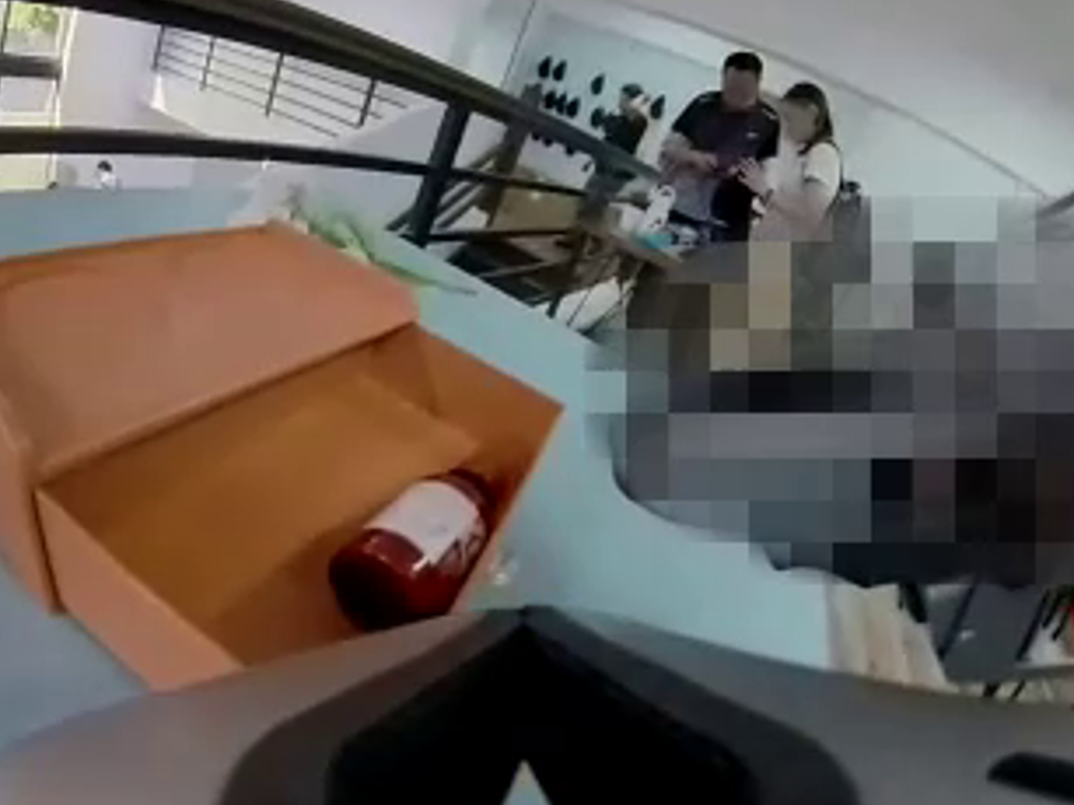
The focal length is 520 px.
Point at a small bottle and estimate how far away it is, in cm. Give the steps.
Location: (414, 547)
Endpoints: (378, 515), (457, 594)
Size in the image = √((457 − 378)² + (594 − 515)²) = 112 px
Real size ≈ 4.4 cm
Depth = focal length × real size / size in the image = 520 × 4.4 / 112 = 20.4 cm
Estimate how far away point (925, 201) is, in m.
3.026
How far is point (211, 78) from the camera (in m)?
4.535
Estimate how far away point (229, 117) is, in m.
4.649
